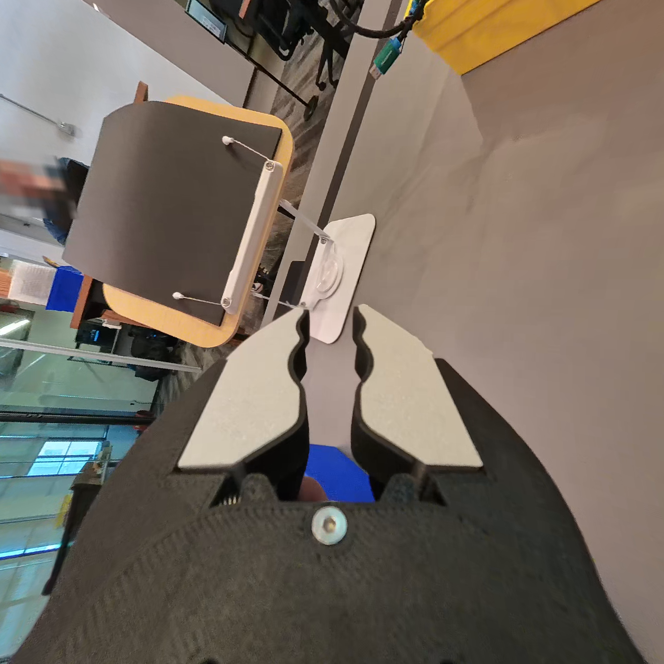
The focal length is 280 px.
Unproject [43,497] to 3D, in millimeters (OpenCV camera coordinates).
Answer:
(-4904, 2806, 4734)

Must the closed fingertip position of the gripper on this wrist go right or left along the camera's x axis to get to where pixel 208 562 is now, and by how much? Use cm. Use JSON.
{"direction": "left", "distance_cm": 2.0}

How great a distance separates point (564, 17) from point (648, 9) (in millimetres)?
74

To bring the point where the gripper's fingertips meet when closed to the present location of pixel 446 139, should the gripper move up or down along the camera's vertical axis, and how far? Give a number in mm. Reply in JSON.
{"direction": "up", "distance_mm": 244}

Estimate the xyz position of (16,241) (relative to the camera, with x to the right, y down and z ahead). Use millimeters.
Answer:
(-3263, -931, 2878)

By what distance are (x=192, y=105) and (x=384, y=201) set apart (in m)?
0.314

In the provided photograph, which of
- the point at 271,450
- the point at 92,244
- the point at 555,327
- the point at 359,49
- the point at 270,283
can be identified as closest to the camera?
the point at 271,450

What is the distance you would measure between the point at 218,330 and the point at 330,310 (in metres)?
0.186

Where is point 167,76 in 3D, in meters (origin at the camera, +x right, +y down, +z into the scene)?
(-2.125, -3.307, 3.607)

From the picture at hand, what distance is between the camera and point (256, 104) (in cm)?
479.2

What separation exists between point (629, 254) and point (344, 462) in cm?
32.7

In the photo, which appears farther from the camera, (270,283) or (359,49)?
(270,283)

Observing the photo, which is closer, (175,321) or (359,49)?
(175,321)

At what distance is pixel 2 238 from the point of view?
2.816 m

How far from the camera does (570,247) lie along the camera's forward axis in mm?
230

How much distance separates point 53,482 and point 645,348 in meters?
7.435

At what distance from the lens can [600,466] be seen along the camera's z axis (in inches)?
7.41

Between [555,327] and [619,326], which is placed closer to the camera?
[619,326]

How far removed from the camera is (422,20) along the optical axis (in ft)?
1.028

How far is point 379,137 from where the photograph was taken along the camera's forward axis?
1.626ft

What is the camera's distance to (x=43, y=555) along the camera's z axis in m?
4.314

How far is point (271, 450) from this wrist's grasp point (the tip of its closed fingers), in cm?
8.7

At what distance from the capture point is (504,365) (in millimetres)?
250

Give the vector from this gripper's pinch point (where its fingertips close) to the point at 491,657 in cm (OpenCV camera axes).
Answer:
(2.1, 5.3, -10.6)

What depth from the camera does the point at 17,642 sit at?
339.8 cm

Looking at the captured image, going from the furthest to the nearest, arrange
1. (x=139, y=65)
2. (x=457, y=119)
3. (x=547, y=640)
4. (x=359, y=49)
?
(x=139, y=65) > (x=359, y=49) > (x=457, y=119) > (x=547, y=640)

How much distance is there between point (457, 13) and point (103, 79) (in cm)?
492.0
